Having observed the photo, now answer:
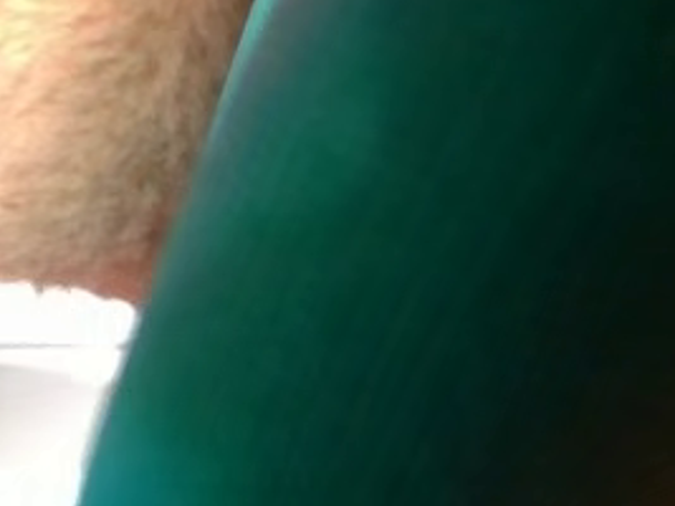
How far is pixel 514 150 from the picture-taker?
0.055 m

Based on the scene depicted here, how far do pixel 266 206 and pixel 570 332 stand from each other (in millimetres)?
18

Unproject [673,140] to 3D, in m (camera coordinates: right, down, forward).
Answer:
(0.017, -0.006, 0.057)

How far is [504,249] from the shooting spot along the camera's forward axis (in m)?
0.055

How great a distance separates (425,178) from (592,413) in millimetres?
18

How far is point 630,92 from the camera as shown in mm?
56

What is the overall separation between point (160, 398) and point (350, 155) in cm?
1.7

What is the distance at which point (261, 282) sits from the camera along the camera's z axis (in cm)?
5.5

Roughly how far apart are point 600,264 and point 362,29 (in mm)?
18

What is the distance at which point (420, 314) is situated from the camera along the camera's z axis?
5.5cm

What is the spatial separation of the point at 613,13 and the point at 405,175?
1.3cm

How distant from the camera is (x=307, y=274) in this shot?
0.180ft

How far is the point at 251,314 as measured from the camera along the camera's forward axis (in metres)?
0.055

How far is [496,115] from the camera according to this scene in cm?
5.5

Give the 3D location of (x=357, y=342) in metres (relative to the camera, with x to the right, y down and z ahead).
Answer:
(0.001, 0.005, 0.055)

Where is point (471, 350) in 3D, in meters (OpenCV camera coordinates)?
(0.007, 0.005, 0.056)

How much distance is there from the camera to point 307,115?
55 millimetres
